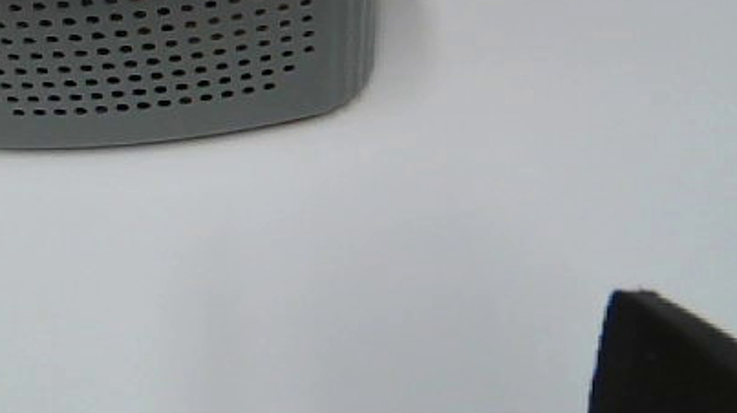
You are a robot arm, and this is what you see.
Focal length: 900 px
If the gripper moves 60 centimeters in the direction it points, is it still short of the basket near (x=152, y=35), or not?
No.

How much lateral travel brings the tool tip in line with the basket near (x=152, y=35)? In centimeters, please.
Left by 3.4 centimeters.

